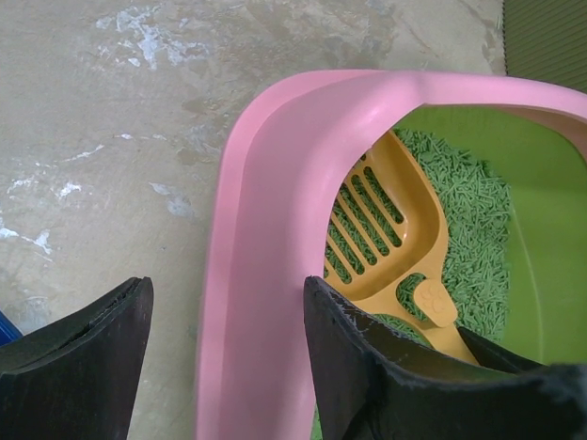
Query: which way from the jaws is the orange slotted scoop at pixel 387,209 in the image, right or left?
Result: right
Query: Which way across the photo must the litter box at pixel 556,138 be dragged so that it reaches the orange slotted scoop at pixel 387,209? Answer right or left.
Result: left
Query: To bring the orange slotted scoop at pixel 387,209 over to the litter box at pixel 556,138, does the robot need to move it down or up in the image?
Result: up
